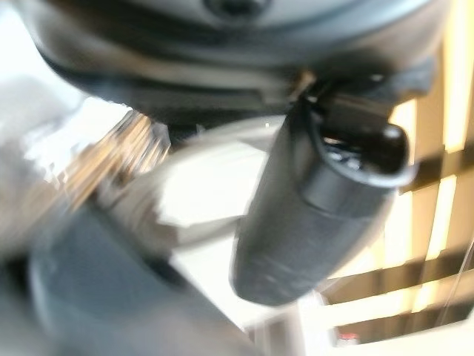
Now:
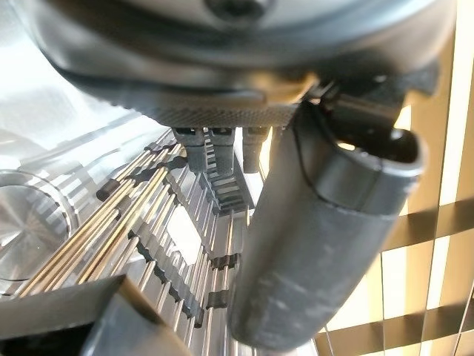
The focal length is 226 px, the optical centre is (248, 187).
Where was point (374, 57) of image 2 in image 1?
on the gripper
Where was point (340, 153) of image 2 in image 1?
on the gripper
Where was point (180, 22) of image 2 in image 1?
on the gripper
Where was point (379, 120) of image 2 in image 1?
on the gripper
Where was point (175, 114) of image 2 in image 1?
on the gripper
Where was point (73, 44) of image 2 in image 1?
on the gripper
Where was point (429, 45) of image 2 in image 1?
on the gripper
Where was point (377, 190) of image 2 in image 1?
on the gripper
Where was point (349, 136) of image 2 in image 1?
on the gripper
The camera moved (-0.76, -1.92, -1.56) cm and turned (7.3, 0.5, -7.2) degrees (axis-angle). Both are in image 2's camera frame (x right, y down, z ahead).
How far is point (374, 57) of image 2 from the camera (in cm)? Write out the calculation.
Match in image 1: it moves with the camera, so can't triangulate
Estimated depth ≈ 5.0 cm
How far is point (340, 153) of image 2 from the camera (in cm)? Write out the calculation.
Match in image 1: it moves with the camera, so can't triangulate
Estimated depth ≈ 4.6 cm
